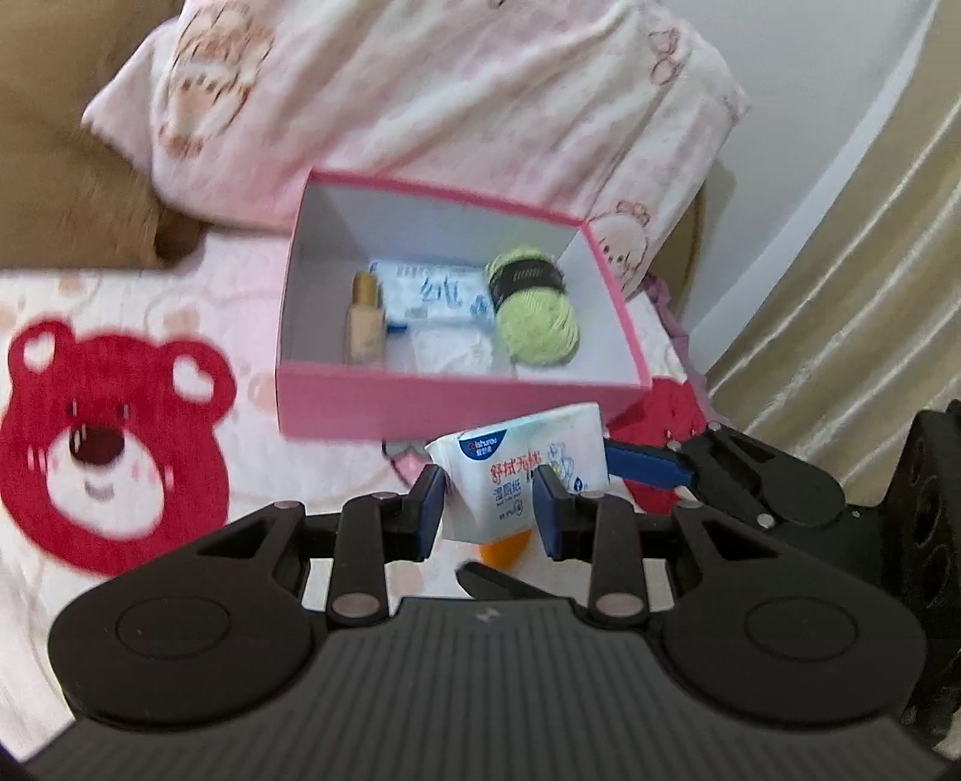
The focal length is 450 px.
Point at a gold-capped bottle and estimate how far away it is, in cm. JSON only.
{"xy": [366, 320], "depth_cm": 36.1}
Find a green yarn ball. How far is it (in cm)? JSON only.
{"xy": [539, 314], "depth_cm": 39.9}
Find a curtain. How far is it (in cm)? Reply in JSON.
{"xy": [841, 300], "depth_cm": 55.9}
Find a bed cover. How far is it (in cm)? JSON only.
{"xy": [107, 432], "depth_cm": 24.6}
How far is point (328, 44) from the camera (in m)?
0.28
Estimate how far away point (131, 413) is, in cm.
26.3
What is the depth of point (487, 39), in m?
0.33
